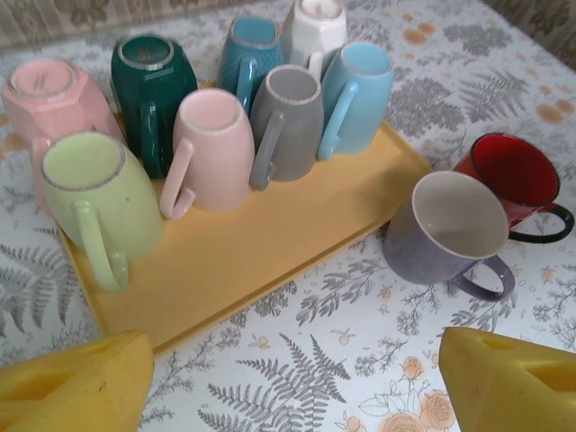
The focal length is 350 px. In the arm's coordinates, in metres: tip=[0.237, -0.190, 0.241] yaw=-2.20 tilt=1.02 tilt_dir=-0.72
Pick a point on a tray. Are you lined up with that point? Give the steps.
Tray: pixel (270, 243)
Where the gripper would land if it went straight down: (258, 406)
Error right in the image ≈ 0.006 m
Error up in the image ≈ 0.145 m
Image right, in the arm's axes = (cos(yaw), sin(yaw)) = (cos(-2.20), sin(-2.20)) = (-0.589, -0.808)
Image up, in the arm's axes = (-sin(yaw), cos(yaw)) = (0.808, -0.589)
Move = error right · image right + error up · image up = 0.006 · (-0.589, -0.808) + 0.145 · (0.808, -0.589) = (0.114, -0.090) m
Target = tip + move = (0.237, -0.190) + (0.114, -0.090) = (0.351, -0.280) m
Distance to move = √(0.114² + (-0.090)²) = 0.145 m
Lined up (within 0.02 m)? 0.145 ≥ 0.02, so no
